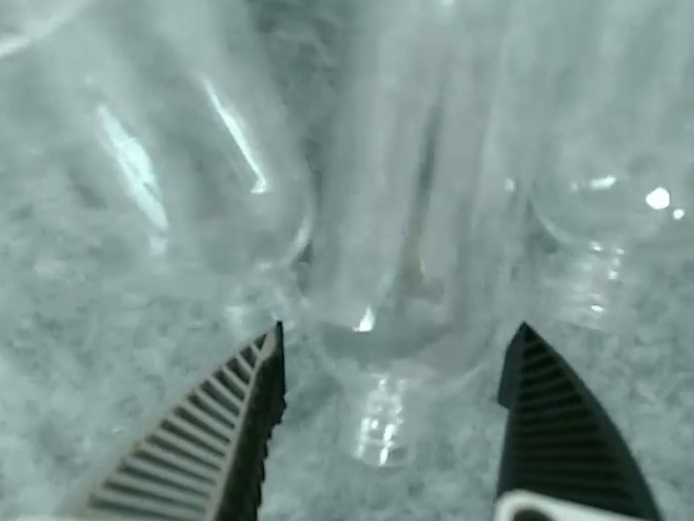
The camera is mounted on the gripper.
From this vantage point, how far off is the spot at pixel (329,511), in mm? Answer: The depth is 147 millimetres.
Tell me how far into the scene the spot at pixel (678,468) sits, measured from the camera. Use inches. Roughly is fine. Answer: The depth is 6 inches.
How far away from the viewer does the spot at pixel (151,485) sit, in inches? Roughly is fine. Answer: Depth: 3 inches.
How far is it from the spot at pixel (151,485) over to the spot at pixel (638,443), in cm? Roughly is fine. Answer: It's about 12 centimetres.
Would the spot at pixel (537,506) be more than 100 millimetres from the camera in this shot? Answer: no
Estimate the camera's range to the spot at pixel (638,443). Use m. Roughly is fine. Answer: It's about 0.14 metres away.
